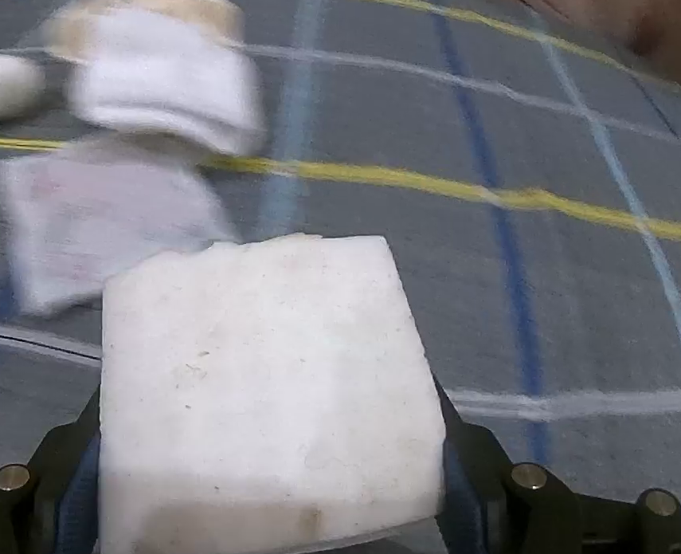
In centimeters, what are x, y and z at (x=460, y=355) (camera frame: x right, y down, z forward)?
(4.5, 2.9, 17.9)

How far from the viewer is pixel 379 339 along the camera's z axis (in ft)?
0.330

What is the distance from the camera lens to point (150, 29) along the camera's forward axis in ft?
0.618

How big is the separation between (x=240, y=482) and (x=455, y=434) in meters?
0.042

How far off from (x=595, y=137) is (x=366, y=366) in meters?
0.281

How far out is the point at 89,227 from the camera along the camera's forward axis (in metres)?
0.170

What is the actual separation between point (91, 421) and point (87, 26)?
182 millimetres

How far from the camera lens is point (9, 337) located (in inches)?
5.93

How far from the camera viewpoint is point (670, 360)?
192 millimetres

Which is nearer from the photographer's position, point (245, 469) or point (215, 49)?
point (245, 469)

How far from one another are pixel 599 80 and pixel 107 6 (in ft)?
1.213

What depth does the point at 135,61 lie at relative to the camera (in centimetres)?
18.4

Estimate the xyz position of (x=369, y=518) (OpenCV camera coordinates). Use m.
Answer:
(0.006, 0.043, 0.081)

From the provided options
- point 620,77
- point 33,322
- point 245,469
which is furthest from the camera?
point 620,77

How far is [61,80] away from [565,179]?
1.007 ft

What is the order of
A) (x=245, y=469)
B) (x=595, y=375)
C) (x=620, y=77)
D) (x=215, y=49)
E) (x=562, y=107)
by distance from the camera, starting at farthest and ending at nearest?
(x=620, y=77) > (x=562, y=107) > (x=215, y=49) > (x=595, y=375) > (x=245, y=469)

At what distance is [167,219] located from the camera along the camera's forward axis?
18.4 centimetres

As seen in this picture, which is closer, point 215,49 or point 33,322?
point 33,322

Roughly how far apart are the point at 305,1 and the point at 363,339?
0.321 meters

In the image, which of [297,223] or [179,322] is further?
[297,223]

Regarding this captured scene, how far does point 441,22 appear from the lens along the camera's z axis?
34.4 cm

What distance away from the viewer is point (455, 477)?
8.3 cm

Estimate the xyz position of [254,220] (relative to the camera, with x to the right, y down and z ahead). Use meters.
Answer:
(-0.036, -0.024, 0.204)
